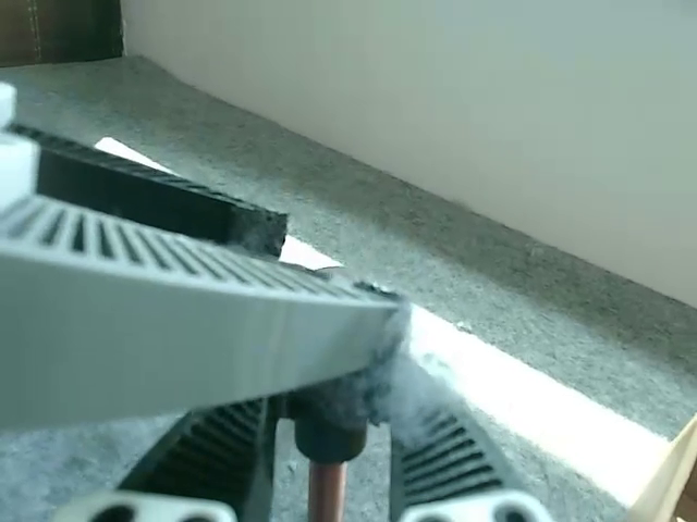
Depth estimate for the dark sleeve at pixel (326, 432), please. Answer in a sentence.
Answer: The depth is 113 mm.
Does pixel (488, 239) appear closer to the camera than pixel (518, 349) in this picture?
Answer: No.
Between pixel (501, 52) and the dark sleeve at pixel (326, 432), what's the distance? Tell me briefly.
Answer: About 395 mm apart.
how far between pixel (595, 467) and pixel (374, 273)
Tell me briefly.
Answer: Estimated: 187 mm.
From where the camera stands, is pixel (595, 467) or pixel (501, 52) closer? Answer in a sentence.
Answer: That's pixel (595, 467).
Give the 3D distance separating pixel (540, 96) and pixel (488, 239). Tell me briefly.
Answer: Roughly 129 mm.
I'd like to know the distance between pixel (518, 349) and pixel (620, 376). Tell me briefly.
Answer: approx 68 mm
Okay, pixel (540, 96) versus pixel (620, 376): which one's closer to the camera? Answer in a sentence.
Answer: Pixel (620, 376) sits closer.
